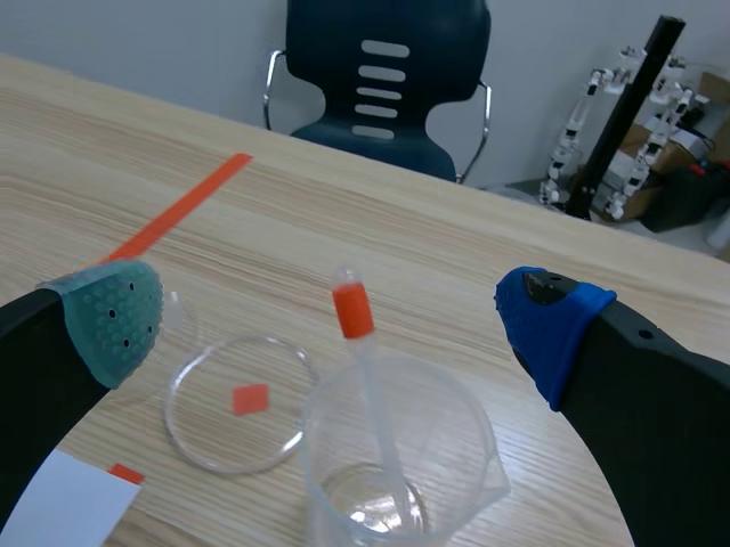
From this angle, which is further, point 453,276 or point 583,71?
point 583,71

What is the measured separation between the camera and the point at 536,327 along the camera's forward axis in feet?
0.334

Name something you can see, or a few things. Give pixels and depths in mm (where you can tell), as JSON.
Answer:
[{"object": "bulb", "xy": [350, 311]}, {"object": "table", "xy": [228, 245], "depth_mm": 377}, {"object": "beaker", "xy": [461, 450]}]

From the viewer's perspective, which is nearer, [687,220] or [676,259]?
[676,259]

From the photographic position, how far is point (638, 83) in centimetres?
147.1

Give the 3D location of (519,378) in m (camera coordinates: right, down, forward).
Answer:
(0.105, 0.077, 0.319)

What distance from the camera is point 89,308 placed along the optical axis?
0.087 m

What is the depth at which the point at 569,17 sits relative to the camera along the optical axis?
1382 mm

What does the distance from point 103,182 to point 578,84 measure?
1613 mm

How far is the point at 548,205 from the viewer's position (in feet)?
5.883

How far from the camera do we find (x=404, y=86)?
1105mm

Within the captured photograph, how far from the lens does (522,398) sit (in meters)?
0.307

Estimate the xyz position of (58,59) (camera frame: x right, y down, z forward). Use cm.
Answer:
(-73.8, -49.7, 103.4)

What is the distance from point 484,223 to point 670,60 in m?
1.472

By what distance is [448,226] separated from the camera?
1.453 feet

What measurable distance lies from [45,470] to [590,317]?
0.277m

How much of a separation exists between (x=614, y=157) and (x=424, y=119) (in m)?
1.105
